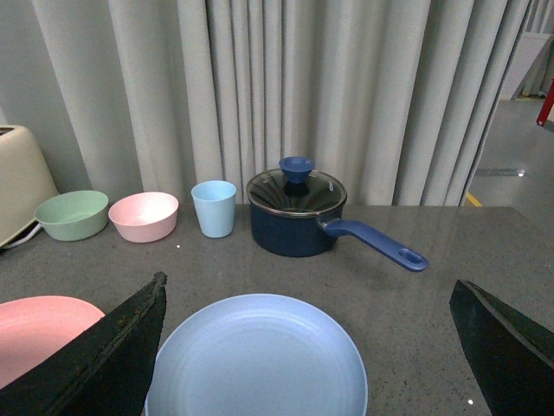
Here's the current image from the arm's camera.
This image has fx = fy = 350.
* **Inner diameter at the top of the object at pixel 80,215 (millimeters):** 114
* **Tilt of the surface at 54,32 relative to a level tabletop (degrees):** 88
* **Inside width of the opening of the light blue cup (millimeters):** 80
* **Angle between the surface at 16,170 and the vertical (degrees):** 3
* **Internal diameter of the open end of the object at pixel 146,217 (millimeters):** 116
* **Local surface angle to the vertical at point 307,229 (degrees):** 4
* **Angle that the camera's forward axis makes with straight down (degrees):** 61
